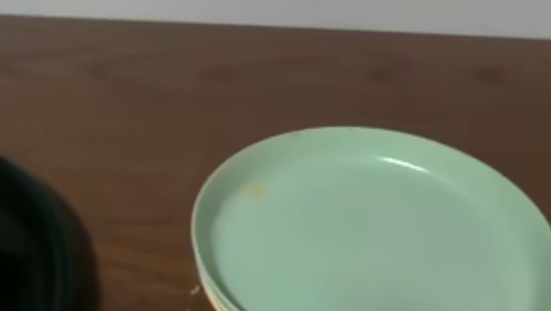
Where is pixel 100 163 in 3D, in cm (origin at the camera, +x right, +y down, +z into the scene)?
(-11.7, 0.5, 43.3)

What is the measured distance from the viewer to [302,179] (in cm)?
39.2

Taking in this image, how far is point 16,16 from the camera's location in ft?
2.124

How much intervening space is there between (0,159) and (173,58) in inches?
8.06

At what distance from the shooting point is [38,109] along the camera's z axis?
1.607ft

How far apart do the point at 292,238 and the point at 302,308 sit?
0.155ft

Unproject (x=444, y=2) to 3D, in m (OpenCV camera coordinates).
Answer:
(0.158, -0.143, 0.590)

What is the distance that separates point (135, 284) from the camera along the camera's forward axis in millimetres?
342

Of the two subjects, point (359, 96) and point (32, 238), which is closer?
point (32, 238)

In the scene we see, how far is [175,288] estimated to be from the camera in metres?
0.340

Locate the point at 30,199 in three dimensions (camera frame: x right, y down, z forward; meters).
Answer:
(-0.138, 0.024, 0.369)

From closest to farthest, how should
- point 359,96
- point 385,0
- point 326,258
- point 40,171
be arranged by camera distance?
point 326,258 < point 40,171 < point 359,96 < point 385,0

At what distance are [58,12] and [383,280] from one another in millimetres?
457

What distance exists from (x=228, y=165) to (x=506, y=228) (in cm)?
15.9

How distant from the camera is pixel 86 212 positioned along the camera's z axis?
39.0 centimetres

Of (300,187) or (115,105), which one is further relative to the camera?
(115,105)

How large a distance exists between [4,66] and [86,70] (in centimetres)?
7.2

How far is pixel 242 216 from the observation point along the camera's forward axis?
0.365 meters

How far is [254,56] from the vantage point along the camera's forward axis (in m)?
0.566

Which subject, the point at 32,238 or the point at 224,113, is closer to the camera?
the point at 32,238

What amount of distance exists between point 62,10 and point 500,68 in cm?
42.3

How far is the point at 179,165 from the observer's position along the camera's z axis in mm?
430

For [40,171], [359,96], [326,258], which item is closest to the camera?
[326,258]
